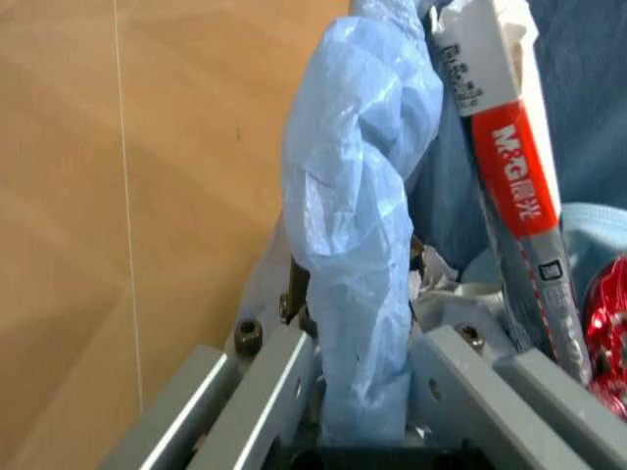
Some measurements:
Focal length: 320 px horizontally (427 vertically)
Q: Pixel (40, 59) — depth, in cm? Say it as you would aloud.
A: fifty-one centimetres
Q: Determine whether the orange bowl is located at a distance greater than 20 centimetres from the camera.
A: not in frame
Q: Say the depth of pixel (103, 217). [cm] Say it as you would aloud.
A: forty-three centimetres
Q: Give the pixel coordinates of the white-and-red wrapper.
A: (509, 165)
